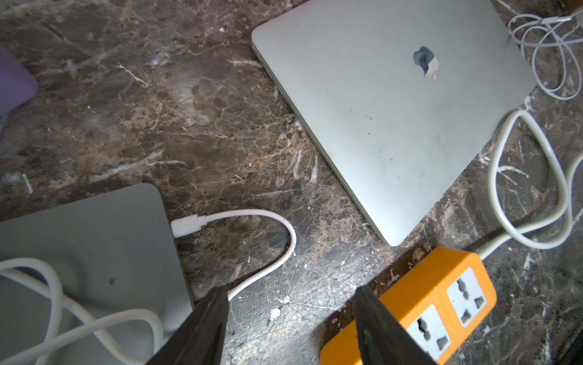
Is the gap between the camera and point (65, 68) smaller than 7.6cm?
no

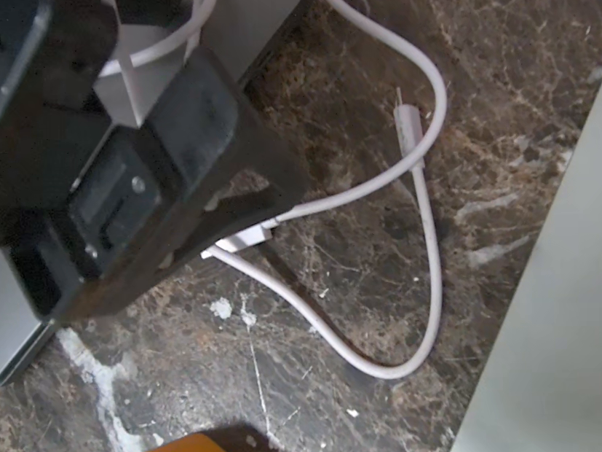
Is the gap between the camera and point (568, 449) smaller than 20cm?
yes

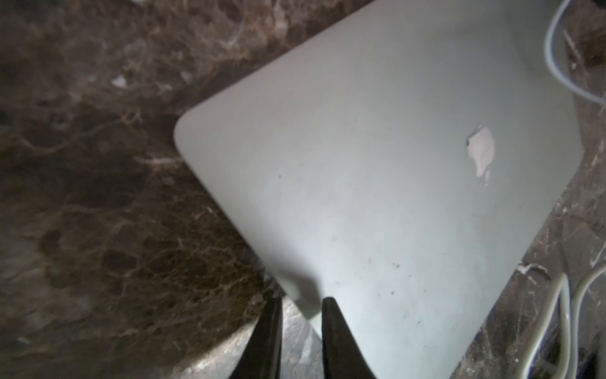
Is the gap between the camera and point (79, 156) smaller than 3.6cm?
no

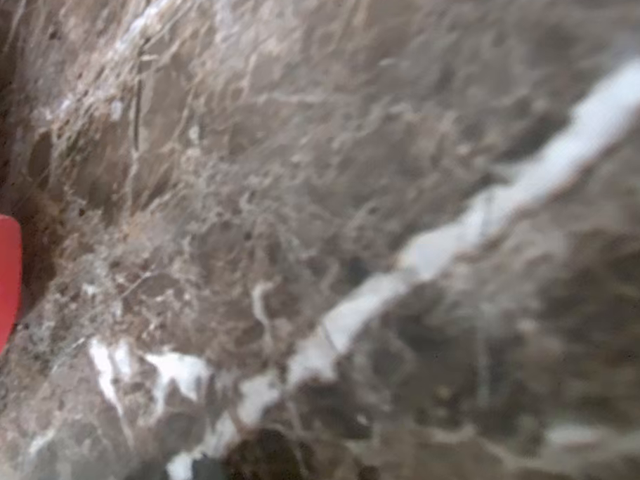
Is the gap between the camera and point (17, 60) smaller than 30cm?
yes

